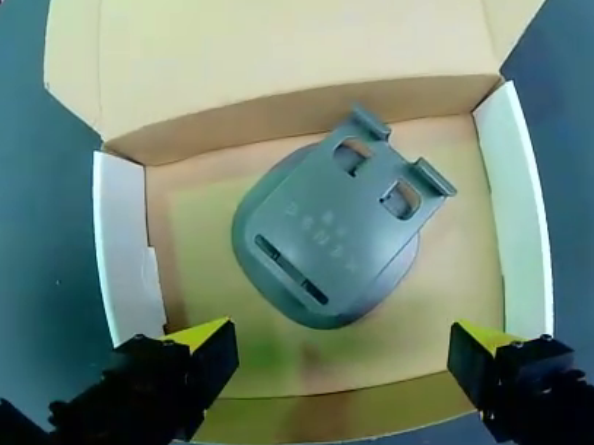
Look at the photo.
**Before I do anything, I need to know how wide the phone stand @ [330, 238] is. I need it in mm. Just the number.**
91

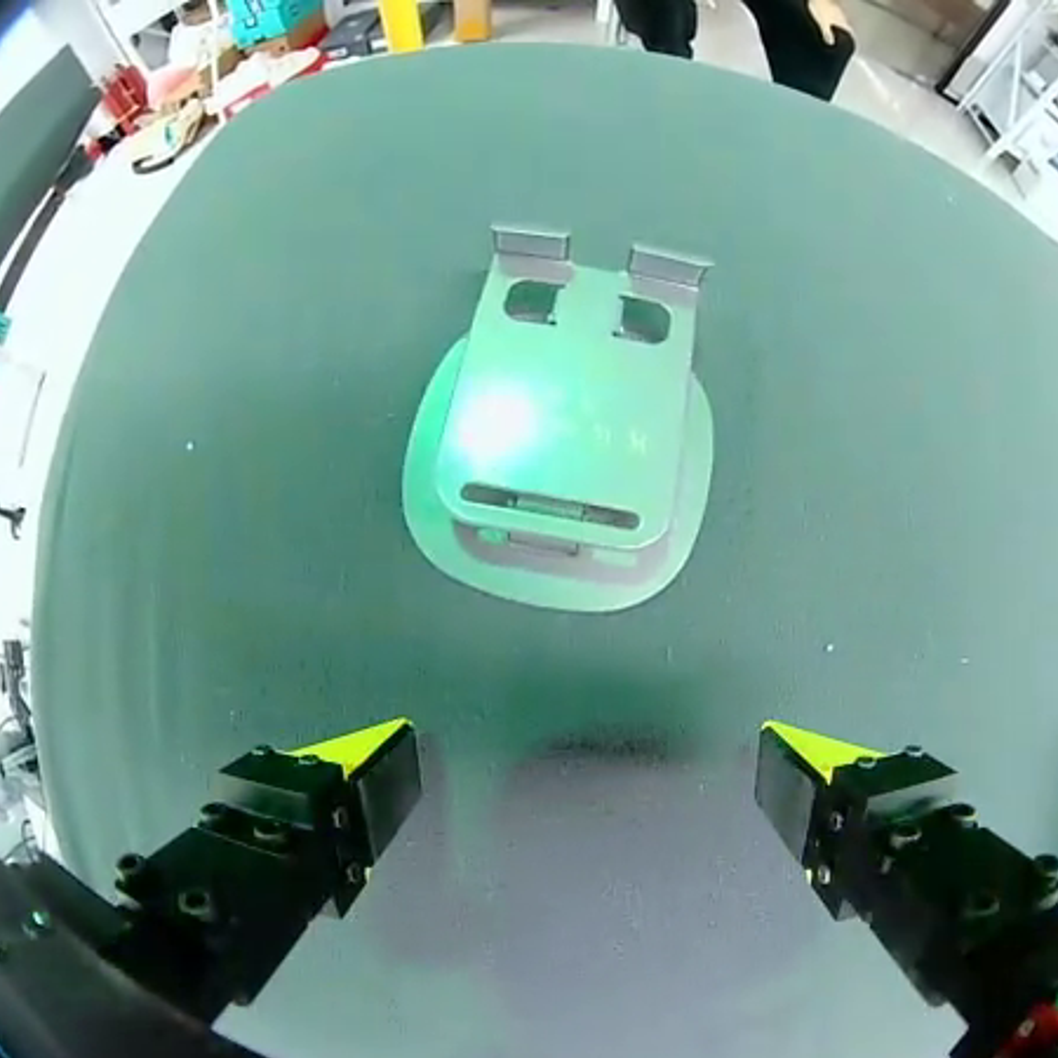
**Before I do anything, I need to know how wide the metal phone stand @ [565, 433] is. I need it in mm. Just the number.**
83

